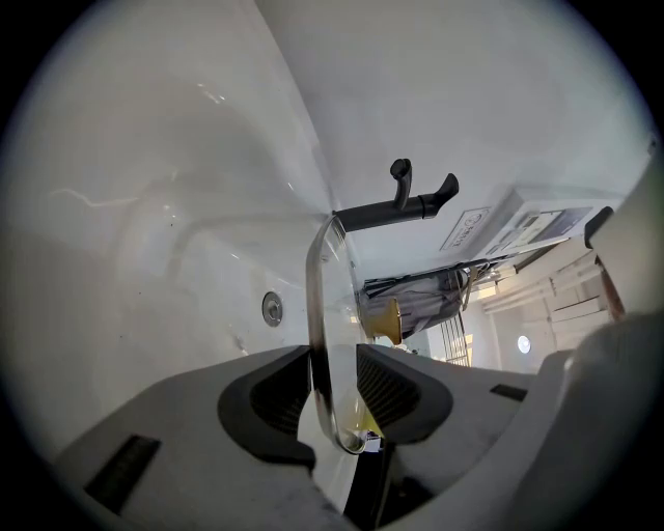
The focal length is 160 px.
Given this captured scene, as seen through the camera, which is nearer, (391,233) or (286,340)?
(286,340)

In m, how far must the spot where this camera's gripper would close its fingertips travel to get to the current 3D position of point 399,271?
0.68

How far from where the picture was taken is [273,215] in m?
0.15

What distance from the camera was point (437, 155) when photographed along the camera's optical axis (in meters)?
0.24

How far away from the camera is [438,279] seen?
2.555 feet

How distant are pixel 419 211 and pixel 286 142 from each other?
0.20 m

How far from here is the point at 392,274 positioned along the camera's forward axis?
28.46 inches

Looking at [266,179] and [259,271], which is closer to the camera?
[266,179]

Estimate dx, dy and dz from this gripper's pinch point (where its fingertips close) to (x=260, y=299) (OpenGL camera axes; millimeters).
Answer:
(-98, 12, -77)

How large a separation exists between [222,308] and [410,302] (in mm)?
874

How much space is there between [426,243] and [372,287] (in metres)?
0.32

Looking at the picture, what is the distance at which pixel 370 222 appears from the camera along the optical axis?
0.742 feet

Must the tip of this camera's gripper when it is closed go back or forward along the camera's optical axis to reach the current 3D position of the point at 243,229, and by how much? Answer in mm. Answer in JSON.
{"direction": "forward", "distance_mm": 32}

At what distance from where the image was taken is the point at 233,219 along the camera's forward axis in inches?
4.99

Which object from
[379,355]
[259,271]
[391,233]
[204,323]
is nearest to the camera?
[379,355]

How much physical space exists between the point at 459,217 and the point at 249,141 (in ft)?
1.87

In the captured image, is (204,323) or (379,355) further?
(204,323)

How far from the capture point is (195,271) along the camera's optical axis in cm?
10.5

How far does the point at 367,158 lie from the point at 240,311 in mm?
309

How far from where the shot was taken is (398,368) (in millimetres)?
63

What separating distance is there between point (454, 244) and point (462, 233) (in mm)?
71

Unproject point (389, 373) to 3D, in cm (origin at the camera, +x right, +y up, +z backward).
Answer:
(2.8, -5.2, -6.5)

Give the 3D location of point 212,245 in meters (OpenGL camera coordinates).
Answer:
(-0.108, 0.019, -0.121)

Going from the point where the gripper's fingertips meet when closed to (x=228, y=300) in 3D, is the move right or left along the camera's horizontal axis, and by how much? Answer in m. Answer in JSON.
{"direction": "left", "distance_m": 0.110}

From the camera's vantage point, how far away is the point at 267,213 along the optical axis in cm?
14.7

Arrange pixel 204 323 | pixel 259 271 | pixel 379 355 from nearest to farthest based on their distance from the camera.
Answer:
1. pixel 379 355
2. pixel 204 323
3. pixel 259 271

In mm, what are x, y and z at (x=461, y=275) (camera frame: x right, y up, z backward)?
(764, -51, -777)
